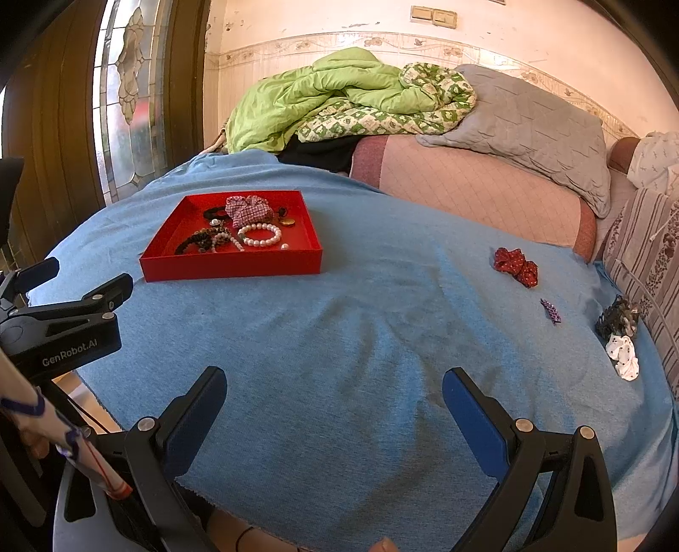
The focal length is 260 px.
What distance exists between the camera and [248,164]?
70.5cm

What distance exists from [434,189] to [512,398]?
1.934ft

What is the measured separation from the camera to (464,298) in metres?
0.316

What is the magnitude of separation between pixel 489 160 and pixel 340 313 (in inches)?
25.24

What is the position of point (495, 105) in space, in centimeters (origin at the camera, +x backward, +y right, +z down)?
(-49.0, 45.5, -53.3)

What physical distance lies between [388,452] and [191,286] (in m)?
0.273

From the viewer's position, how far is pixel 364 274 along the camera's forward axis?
1.116 ft

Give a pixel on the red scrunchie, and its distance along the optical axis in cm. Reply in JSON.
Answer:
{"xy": [515, 266], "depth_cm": 35.6}

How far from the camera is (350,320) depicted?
267mm

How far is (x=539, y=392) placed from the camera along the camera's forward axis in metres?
0.194

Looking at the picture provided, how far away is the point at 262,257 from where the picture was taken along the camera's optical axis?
11.78 inches

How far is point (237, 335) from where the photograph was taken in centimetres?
23.3

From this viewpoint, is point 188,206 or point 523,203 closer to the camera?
point 188,206

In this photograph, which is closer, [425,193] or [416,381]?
[416,381]

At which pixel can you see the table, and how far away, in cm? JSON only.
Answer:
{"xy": [340, 339], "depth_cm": 24.4}

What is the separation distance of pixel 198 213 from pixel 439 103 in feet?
2.174

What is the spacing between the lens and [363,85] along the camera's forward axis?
600 mm

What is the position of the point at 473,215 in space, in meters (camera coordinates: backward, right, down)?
(-0.618, 0.378, -0.211)
